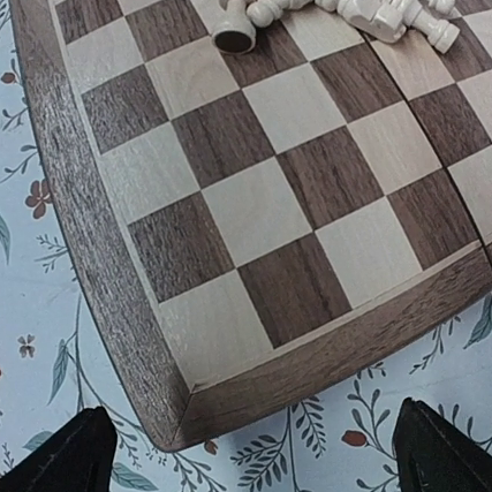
- the pawn at (441, 0) L/R of the fingertips: right
- approach-axis distance from the gripper tips to the pawn at (441, 0) (inches): 4
- range to the board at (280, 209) from gripper tips (inches): 3
- up-down alignment to the pawn at (441, 0), tool frame (inches; use signs: + is up): 5
